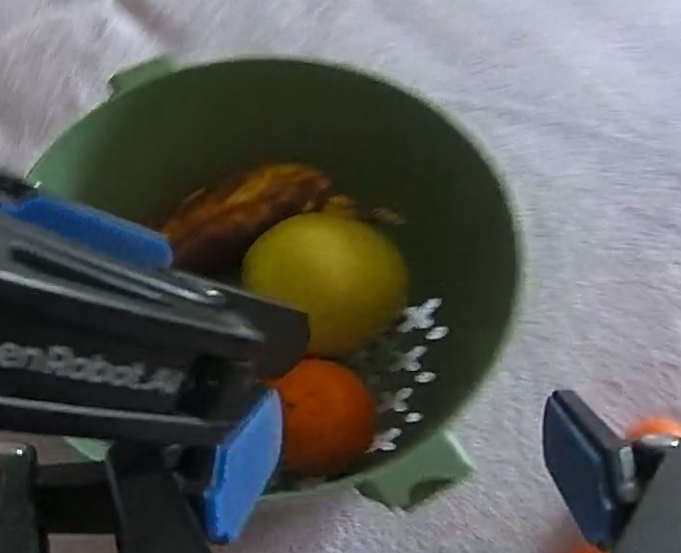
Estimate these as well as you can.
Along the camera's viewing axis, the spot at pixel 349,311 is 28 cm out.
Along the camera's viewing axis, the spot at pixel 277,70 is 31 cm out.
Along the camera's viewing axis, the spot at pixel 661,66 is 43 cm out.
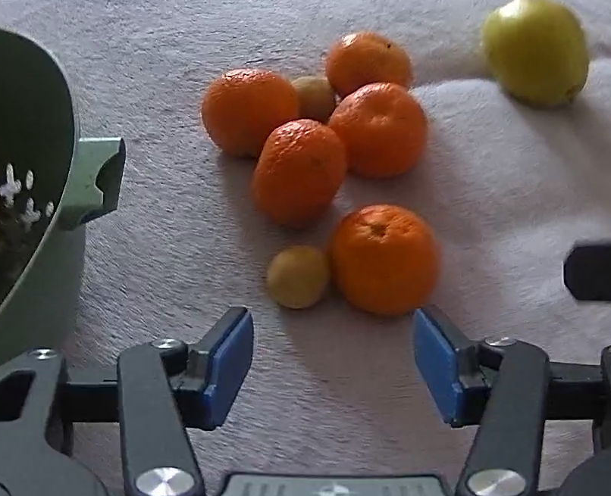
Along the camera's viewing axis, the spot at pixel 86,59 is 32 cm out.
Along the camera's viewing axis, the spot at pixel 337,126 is 26 cm out.
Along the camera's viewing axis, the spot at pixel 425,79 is 32 cm out.
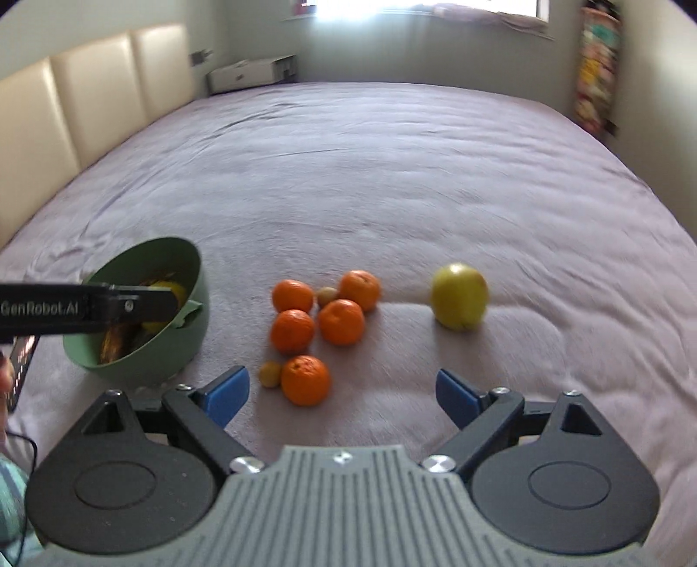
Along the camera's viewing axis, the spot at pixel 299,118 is 93 cm out.
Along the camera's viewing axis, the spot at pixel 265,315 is 37 cm out.
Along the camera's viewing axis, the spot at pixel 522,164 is 63 cm out.
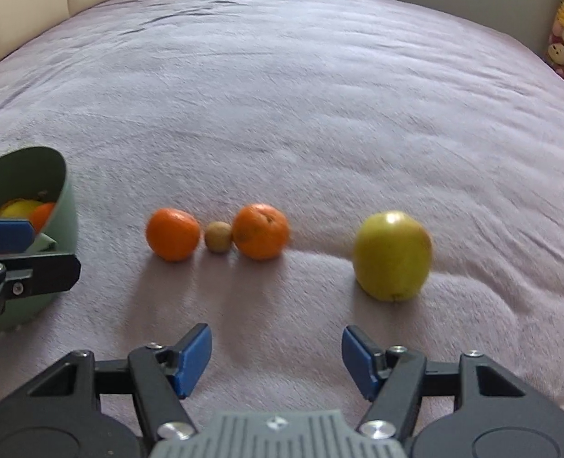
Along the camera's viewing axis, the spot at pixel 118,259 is 29 cm out.
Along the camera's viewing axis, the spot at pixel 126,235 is 31 cm out.
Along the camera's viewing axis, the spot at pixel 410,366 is 8 cm out.
